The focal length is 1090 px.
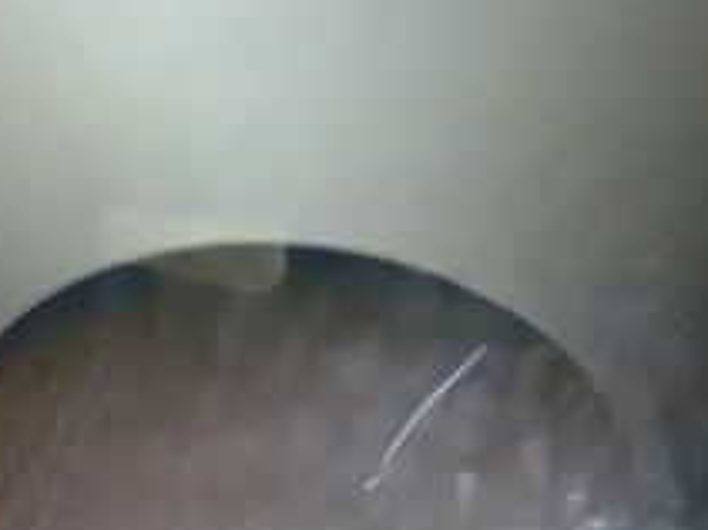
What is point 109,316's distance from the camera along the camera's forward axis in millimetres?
70

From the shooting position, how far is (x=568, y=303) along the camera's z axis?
69 millimetres

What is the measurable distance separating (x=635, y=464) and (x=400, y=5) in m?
0.036

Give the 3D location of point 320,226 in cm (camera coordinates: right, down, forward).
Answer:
(-0.2, -0.2, 6.7)

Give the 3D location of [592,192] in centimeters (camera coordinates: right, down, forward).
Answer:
(1.4, -0.4, 6.6)

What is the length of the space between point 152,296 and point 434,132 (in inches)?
0.82

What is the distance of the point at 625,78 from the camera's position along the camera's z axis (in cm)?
6.2

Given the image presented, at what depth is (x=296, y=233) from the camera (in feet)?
0.221

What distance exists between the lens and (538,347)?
0.233 ft

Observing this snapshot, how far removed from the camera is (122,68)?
62 millimetres

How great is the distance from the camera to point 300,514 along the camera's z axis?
0.255 ft

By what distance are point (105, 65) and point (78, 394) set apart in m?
0.023

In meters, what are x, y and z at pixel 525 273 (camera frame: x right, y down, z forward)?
(0.011, 0.001, 0.068)

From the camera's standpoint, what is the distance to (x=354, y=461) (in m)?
0.076

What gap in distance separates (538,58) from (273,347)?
0.025m

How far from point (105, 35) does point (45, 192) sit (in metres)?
0.011

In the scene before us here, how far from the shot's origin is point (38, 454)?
0.248 feet

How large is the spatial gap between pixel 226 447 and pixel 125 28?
0.097 feet
